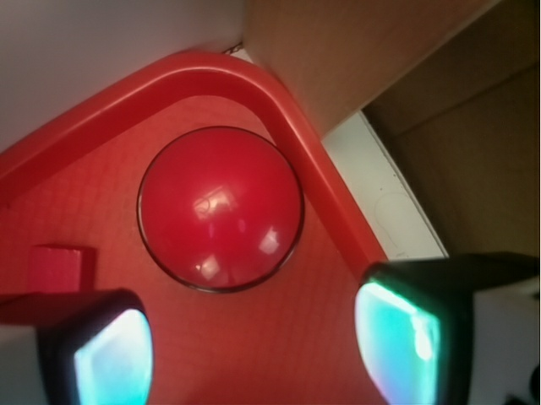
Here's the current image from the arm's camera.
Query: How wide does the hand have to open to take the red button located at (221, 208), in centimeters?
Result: 7.3
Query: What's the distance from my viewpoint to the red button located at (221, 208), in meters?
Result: 0.117
